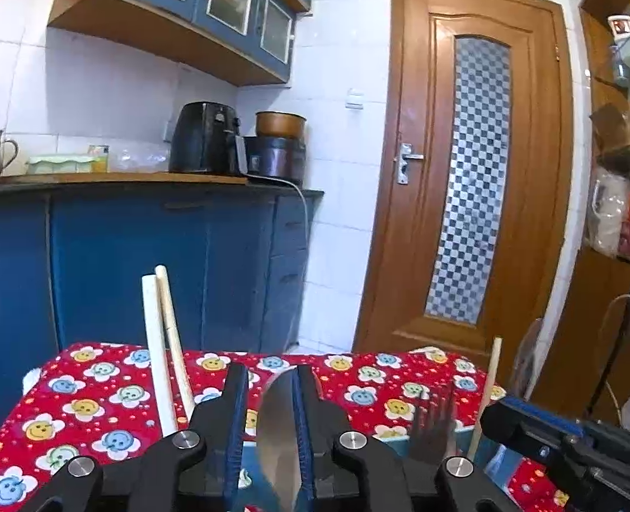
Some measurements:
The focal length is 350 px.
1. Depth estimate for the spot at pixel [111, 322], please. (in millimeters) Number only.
639
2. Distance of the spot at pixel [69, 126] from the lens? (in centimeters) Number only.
86.2
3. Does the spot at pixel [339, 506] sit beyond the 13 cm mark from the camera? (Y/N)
N
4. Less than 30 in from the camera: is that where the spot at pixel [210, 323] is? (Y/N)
N
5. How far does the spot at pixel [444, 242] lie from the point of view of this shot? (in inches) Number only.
55.9
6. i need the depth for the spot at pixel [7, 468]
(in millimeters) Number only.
140
